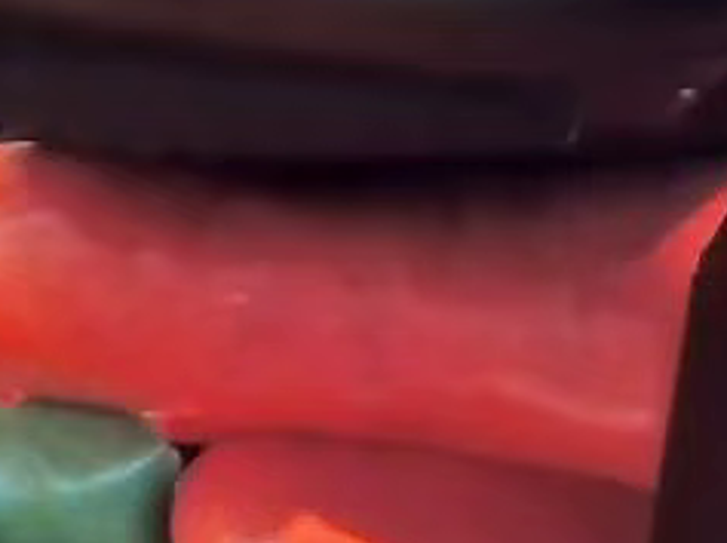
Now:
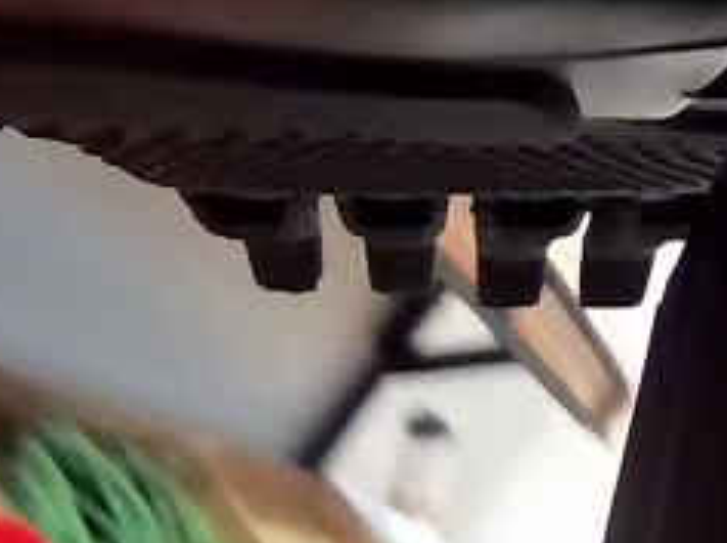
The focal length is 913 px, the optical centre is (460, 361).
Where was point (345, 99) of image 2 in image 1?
on the gripper
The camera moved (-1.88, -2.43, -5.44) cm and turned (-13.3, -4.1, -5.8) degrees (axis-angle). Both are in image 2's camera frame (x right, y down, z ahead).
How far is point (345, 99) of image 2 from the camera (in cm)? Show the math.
Match in image 1: it moves with the camera, so can't triangulate
Estimated depth ≈ 6.2 cm
